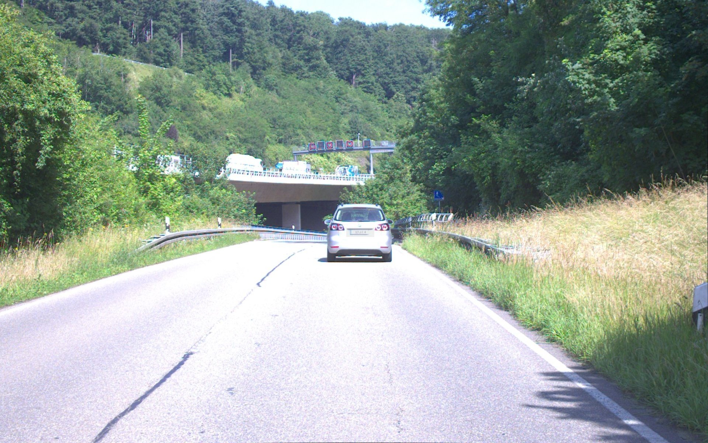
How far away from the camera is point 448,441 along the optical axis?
8.24m

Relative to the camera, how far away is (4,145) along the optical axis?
25037 millimetres

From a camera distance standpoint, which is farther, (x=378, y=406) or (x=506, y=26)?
(x=506, y=26)

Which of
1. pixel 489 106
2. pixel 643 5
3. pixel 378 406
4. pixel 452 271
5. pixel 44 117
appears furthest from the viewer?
pixel 489 106

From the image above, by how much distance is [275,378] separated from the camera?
1102 cm

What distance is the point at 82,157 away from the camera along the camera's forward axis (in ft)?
99.5

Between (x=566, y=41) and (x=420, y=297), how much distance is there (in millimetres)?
27193

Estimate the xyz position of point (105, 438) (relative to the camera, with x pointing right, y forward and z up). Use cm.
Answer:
(-162, 830, -144)

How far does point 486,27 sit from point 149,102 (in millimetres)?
19163

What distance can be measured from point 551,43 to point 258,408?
46.2 metres

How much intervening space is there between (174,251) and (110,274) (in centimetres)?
1217

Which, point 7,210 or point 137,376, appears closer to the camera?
point 137,376

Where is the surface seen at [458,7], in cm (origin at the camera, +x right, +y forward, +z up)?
(654, 7731, 1272)

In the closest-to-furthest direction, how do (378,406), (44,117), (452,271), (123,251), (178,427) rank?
1. (178,427)
2. (378,406)
3. (44,117)
4. (452,271)
5. (123,251)

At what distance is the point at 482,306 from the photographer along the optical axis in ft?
60.7

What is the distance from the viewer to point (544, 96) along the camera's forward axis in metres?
53.5

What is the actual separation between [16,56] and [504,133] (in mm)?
31077

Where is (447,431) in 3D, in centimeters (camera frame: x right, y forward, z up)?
(65, 859, -145)

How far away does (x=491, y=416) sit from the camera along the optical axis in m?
9.10

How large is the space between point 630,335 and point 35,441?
541 cm

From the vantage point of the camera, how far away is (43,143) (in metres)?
25.0

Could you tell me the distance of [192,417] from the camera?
8953 mm

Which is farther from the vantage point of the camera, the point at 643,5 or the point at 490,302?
the point at 643,5
